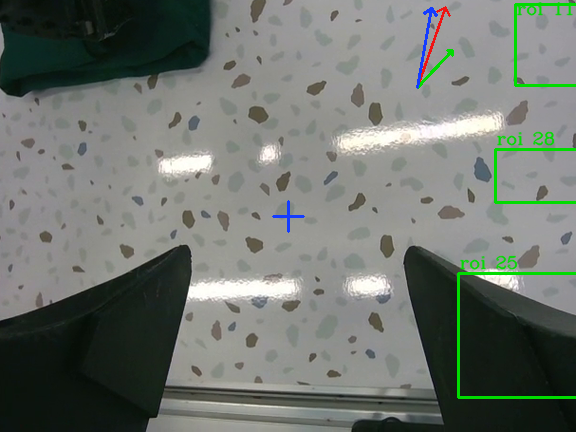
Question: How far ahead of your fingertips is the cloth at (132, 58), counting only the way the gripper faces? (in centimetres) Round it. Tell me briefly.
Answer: Still 27 cm.

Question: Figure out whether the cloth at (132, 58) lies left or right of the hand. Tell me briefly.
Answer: Confirmed: left.

